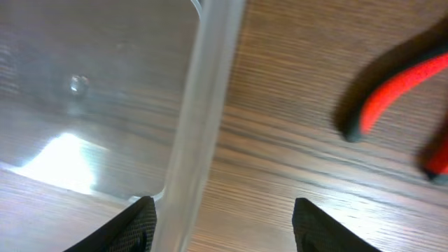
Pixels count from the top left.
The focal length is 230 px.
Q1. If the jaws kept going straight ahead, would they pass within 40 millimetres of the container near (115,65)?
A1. no

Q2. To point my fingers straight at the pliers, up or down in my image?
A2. up

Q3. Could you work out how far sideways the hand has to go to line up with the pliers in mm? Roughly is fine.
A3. 106 right

